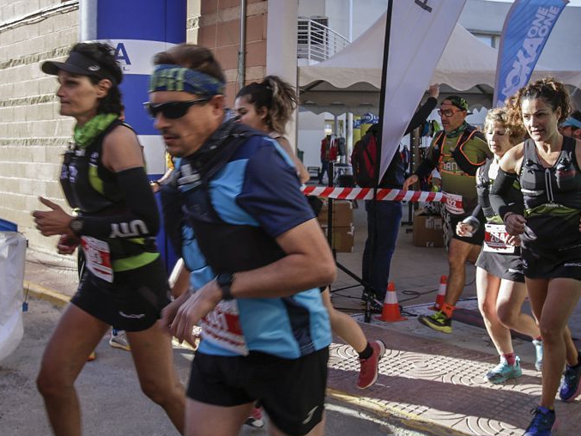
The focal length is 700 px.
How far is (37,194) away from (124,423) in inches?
276

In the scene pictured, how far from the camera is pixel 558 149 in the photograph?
13.0 feet

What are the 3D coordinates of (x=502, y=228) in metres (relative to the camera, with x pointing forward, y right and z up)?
(4.64, 1.40, -0.07)

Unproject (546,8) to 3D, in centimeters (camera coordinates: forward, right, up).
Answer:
(845, 310, 254)

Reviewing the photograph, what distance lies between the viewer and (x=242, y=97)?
4.36m

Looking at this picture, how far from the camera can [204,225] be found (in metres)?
2.12

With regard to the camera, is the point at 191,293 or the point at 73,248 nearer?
the point at 191,293

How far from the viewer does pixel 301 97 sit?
12.0 metres

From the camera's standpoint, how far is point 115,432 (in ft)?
13.4

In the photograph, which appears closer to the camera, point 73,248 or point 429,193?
point 73,248

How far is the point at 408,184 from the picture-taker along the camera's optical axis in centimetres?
642

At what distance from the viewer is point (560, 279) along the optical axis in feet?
12.6

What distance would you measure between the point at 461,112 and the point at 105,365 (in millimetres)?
3682

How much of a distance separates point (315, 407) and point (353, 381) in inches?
107

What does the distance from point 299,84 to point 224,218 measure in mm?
8515

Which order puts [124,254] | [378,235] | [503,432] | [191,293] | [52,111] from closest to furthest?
1. [191,293]
2. [124,254]
3. [503,432]
4. [378,235]
5. [52,111]

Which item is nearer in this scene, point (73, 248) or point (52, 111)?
point (73, 248)

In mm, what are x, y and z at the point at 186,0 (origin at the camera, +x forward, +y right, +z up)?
(7610, -1132, 2373)

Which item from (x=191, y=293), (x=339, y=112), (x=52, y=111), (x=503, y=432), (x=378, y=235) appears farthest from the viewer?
(x=339, y=112)

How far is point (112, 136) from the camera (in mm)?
3028

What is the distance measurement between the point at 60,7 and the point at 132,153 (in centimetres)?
740

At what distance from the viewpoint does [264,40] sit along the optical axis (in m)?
7.34

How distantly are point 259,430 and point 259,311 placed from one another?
7.02 ft
